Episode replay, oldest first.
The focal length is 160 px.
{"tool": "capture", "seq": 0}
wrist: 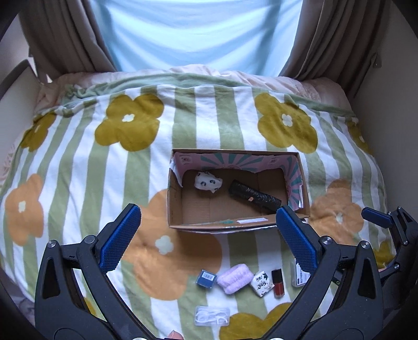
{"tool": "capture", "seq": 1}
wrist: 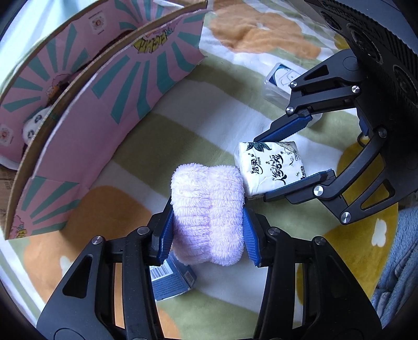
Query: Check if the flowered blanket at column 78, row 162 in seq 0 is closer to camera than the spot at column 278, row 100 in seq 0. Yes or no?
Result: yes
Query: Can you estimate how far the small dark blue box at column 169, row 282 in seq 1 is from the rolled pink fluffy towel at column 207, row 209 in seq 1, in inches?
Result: 3 inches
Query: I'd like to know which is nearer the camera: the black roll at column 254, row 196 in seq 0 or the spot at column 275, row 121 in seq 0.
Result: the black roll at column 254, row 196 in seq 0
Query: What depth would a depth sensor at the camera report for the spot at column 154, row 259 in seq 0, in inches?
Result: 14 inches
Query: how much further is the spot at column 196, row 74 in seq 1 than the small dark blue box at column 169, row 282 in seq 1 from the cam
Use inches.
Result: 4 inches
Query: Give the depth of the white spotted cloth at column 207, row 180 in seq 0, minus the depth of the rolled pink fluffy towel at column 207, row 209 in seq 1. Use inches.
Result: 12 inches
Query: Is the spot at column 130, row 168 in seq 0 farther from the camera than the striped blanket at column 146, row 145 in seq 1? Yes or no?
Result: yes
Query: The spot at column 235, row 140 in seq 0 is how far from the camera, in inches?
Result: 19 inches
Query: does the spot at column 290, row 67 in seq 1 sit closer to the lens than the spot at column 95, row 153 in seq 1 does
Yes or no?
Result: no
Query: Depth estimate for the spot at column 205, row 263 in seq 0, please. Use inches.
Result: 14 inches
